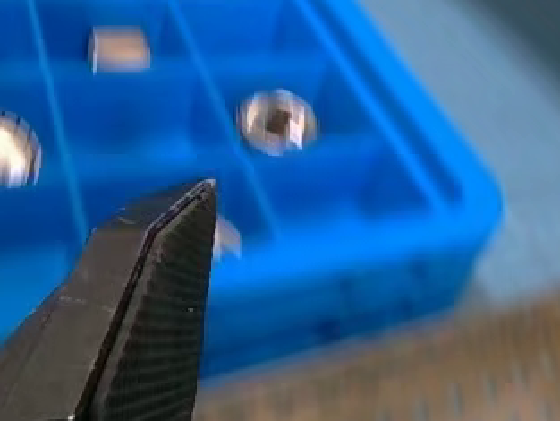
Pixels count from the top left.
1. How much greater is the camera distance to point <6, 149> than to point <167, 289>? Use a full sentence.
The front-to-back separation from point <167, 289> back to point <6, 149> is 5.8 inches.
2. does the camera sit more than 5 inches from point <321, 403>
yes
3. What's the range from the camera to point <147, 289>? Use a full sentence.
Looking through the camera, point <147, 289> is about 3.0 inches away.
4. What's the distance to point <102, 42> from the camera position? Use a full sentence.
The depth of point <102, 42> is 10.6 inches.
